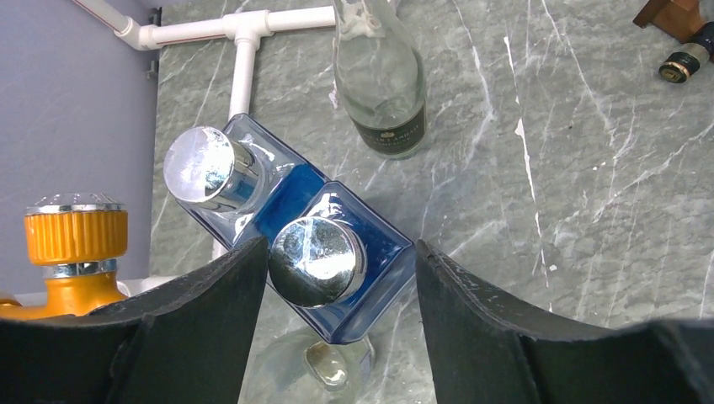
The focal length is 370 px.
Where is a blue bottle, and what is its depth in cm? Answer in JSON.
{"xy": [244, 184], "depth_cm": 15.7}
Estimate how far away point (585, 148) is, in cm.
41.1
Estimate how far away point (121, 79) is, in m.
0.521
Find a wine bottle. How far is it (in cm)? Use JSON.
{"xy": [380, 82], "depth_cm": 28.9}
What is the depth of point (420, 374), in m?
0.405
